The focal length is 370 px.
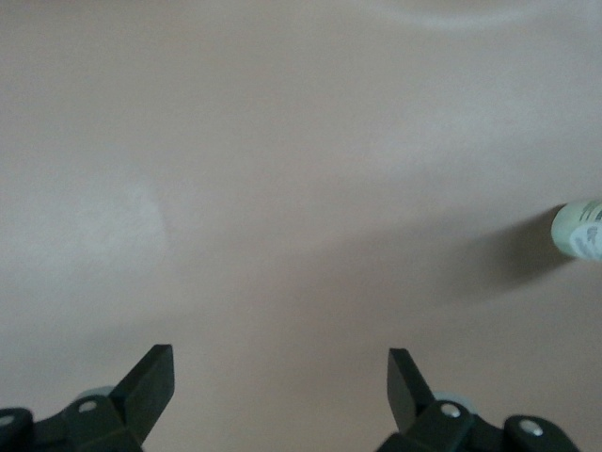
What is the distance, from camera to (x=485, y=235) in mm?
463

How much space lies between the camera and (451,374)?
0.472 metres

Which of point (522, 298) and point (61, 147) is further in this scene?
point (522, 298)

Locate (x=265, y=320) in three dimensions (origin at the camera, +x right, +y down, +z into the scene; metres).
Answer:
(-0.047, 0.110, 0.445)

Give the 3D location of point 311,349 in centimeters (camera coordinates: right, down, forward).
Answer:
(1.0, 14.9, 45.5)

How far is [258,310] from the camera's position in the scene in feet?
1.453

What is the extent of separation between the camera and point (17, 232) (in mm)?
409

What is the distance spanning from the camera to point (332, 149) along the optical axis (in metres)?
0.435

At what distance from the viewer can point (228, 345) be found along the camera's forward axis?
0.443 meters

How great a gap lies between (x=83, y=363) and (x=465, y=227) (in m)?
0.492

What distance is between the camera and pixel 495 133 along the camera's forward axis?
0.453m

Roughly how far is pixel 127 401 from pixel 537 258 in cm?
51.2

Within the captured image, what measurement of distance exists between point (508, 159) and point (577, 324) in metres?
0.243

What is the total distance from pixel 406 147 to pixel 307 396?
0.335m

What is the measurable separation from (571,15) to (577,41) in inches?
1.26

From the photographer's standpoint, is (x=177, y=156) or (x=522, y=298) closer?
(x=177, y=156)

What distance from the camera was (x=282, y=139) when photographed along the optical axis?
42.8cm

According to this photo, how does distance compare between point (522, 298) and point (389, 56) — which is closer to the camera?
point (389, 56)

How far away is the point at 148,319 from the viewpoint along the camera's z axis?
43.0cm

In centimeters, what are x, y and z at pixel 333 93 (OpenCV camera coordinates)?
(3.5, -16.1, 43.0)

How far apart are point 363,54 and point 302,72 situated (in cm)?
7.6
